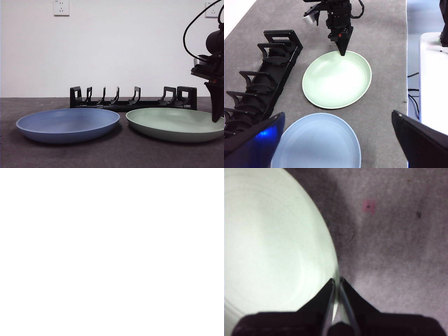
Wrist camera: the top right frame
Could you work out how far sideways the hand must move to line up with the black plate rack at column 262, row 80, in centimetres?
24.0 centimetres left.
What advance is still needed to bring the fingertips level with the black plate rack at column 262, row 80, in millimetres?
About 363 millimetres.
